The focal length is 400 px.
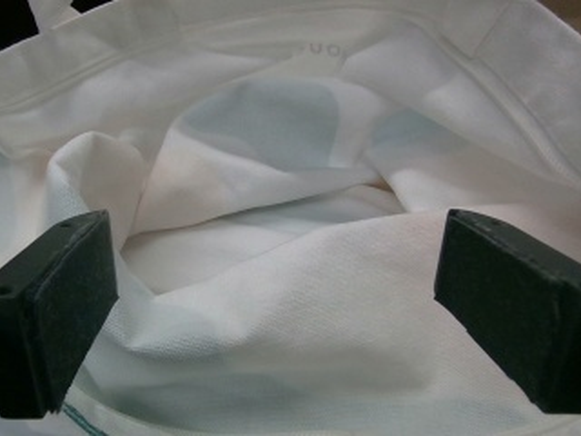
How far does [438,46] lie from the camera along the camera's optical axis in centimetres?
19.1

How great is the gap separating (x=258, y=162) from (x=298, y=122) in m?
0.04

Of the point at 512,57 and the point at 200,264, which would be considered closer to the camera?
the point at 512,57

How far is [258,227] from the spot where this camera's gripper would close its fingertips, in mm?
144

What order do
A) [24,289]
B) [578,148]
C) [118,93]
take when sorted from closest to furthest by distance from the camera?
[24,289] < [578,148] < [118,93]

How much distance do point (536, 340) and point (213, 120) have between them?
216mm

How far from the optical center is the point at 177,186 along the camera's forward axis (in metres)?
0.25

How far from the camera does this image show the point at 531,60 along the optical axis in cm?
15.1

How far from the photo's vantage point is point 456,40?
18.0 centimetres

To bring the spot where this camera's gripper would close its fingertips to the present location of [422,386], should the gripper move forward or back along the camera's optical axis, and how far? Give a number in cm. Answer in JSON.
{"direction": "forward", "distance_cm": 5.1}

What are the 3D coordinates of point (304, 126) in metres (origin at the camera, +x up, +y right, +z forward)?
(0.058, 0.008, 0.250)

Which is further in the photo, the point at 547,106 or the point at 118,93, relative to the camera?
the point at 118,93

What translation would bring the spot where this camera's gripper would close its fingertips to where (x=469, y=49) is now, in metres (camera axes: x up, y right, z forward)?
(0.078, 0.078, 0.062)

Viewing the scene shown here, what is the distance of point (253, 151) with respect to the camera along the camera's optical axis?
0.26 m

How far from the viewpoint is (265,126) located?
0.821ft

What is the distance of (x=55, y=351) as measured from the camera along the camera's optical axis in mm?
72

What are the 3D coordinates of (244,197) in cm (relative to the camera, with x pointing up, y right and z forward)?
(1.3, -3.0, 25.4)

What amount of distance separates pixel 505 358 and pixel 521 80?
0.379ft

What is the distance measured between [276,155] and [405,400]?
0.514 feet

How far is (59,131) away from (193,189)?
8.6 centimetres

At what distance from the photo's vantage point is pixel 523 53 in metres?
0.15

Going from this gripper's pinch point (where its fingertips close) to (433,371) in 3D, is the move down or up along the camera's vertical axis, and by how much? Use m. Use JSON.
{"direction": "down", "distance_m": 0.055}

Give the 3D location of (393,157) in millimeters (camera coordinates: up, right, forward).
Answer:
(37, 61, 244)

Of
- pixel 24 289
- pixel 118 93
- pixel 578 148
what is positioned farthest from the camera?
pixel 118 93

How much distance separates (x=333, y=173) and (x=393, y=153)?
38 millimetres

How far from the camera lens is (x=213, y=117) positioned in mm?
250

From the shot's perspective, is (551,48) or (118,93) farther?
(118,93)
